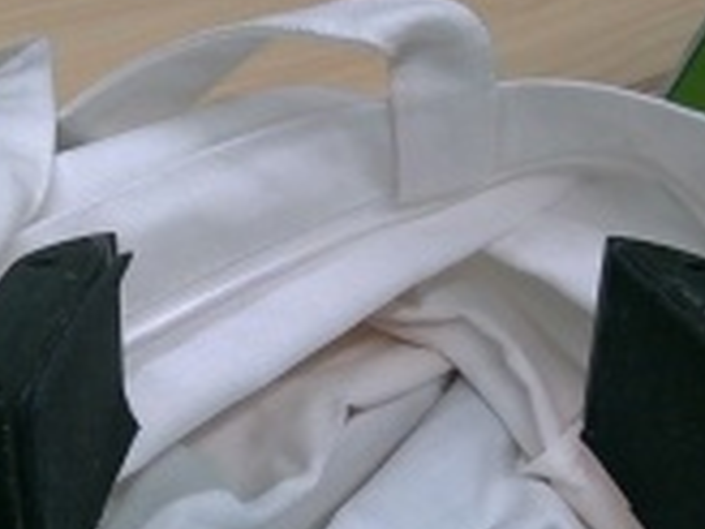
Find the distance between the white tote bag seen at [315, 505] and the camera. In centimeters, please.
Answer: 22.8cm
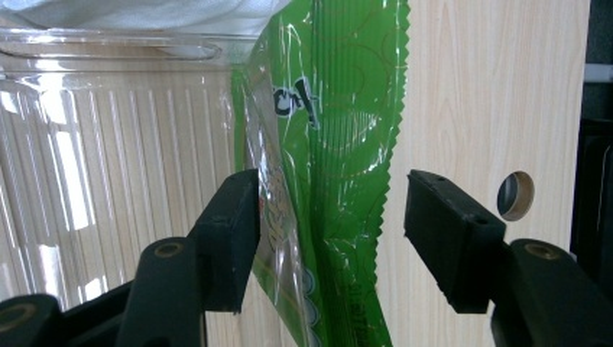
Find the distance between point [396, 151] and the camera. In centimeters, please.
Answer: 24.8cm
